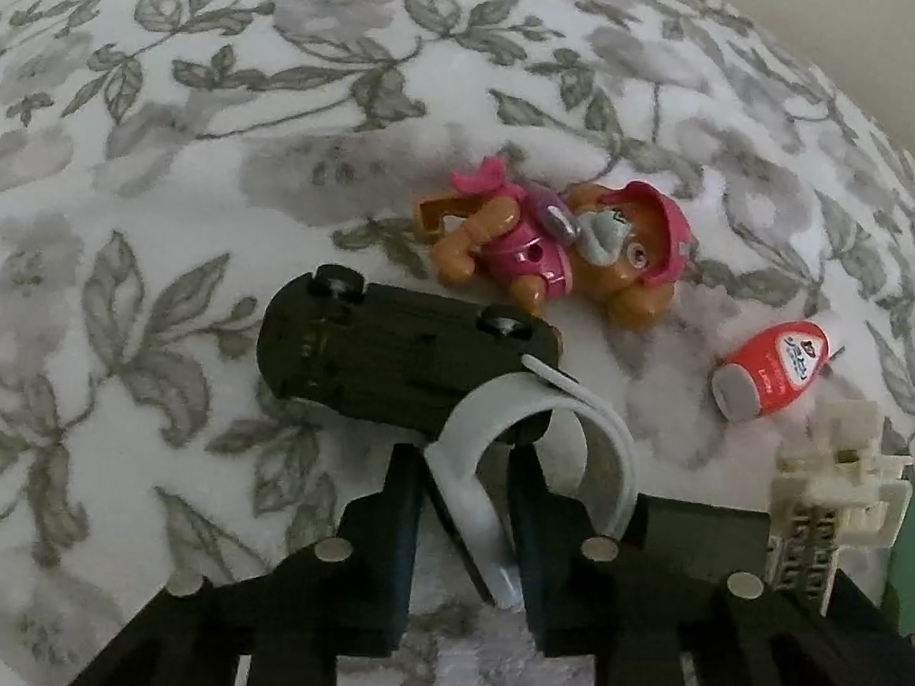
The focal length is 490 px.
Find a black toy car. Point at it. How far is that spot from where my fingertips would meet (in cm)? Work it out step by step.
Where the fingertips would meet: pixel (457, 462), depth ~ 13.1 cm
Black toy car: pixel (383, 353), depth ~ 11.4 cm
Forward = object depth - fingertip depth = 11.4 - 13.1 = -1.7 cm
Right of the fingertips ~ -1.8 cm
Down from the fingertips ~ -3.1 cm
Straight-line distance = sqrt(forward**2 + right**2 + down**2) = sqrt((-1.7)**2 + (-1.8)**2 + (-3.1)**2) = 4.0 cm
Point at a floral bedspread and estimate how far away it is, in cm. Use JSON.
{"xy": [199, 90], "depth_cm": 16.0}
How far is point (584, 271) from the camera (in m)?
0.135
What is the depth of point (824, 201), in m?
0.174
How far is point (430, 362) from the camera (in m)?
0.115
